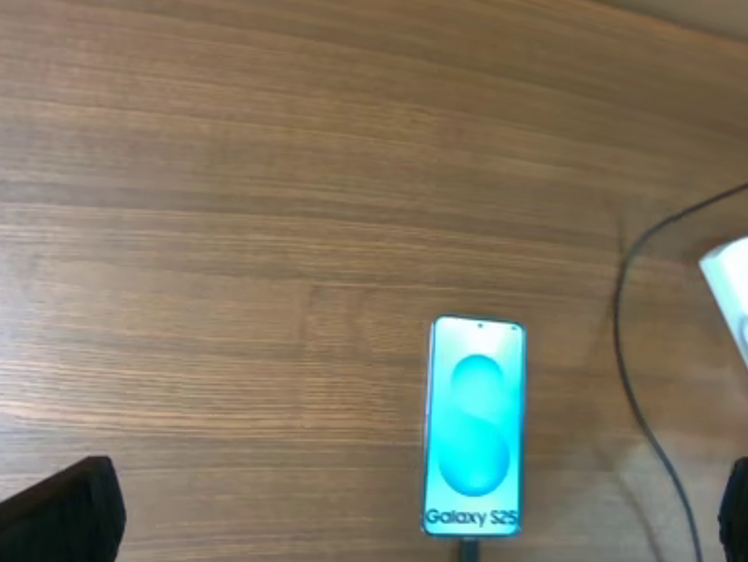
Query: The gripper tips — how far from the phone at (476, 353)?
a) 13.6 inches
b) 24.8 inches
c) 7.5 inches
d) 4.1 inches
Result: a
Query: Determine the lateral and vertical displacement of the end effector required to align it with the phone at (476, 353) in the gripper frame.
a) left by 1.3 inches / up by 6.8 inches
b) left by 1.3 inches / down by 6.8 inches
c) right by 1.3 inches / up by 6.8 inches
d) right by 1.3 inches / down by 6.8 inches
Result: d
